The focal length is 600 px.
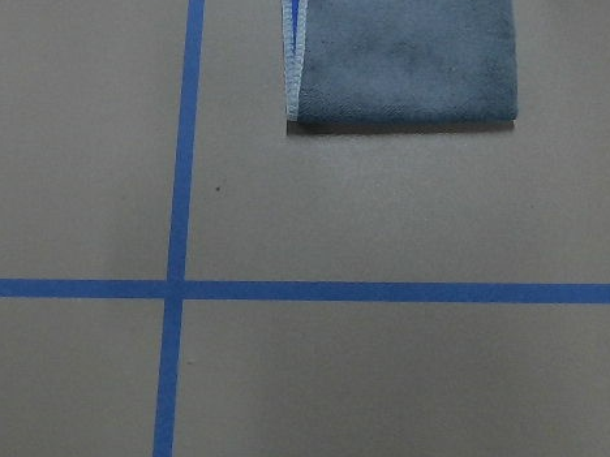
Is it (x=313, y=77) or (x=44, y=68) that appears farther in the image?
(x=44, y=68)

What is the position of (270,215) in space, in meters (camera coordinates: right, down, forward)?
(-0.019, -0.007, 0.329)

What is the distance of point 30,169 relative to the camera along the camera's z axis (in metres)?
0.341

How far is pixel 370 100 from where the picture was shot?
1.080 ft

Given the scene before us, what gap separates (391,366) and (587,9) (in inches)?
9.11

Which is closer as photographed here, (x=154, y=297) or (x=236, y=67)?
(x=154, y=297)

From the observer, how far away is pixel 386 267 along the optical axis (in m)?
0.321

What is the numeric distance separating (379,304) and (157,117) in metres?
0.165

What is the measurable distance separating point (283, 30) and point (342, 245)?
0.134m

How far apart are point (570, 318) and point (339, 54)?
0.602ft

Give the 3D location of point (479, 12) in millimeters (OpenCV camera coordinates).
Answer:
(97, -120, 337)

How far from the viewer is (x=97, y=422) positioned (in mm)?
308

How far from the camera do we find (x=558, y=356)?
1.008ft

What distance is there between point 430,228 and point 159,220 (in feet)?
0.484

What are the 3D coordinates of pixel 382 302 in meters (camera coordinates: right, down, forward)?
(0.040, 0.038, 0.317)

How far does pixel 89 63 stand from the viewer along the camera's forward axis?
1.166 feet

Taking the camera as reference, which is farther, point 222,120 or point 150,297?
point 222,120

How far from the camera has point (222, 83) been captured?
34.9 centimetres

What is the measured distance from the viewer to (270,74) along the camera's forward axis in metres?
0.349

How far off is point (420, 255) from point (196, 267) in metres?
0.120

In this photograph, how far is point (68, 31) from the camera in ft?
1.185
